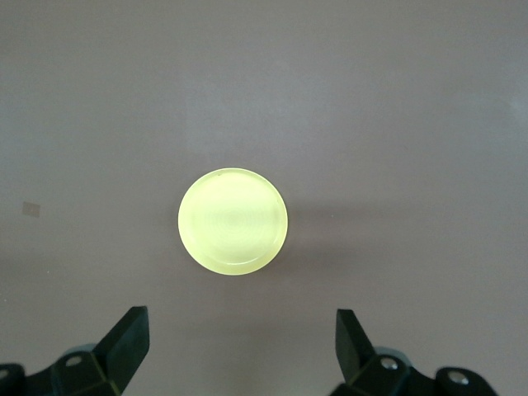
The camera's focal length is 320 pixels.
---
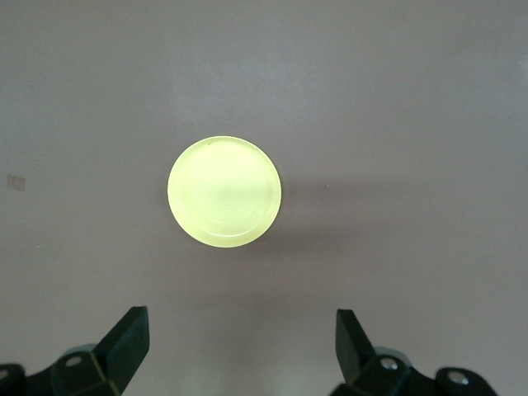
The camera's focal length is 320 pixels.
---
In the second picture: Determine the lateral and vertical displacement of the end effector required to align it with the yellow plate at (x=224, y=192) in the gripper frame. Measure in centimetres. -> I'd say 5.5 centimetres to the left and 2.7 centimetres up.
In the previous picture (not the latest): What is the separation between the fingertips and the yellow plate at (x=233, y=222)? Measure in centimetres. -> Estimated at 39.7 centimetres.
